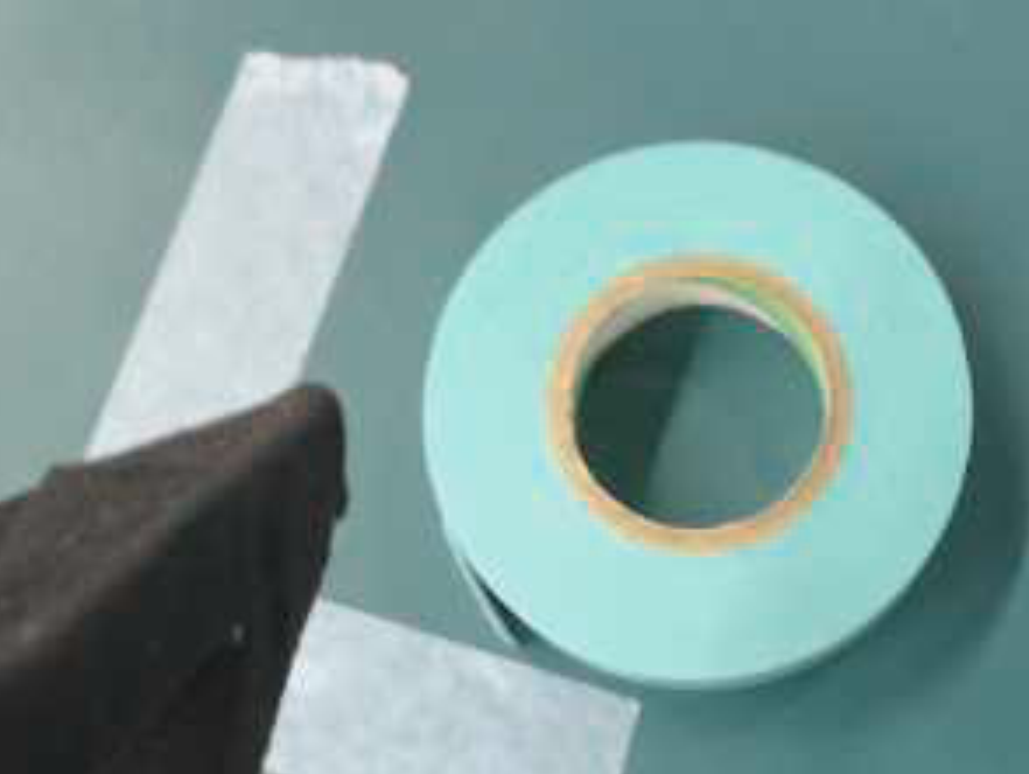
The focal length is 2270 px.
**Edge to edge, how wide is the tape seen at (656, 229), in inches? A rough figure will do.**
2 in, roughly.

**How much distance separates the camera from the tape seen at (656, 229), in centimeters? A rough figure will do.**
Maybe 23 cm.

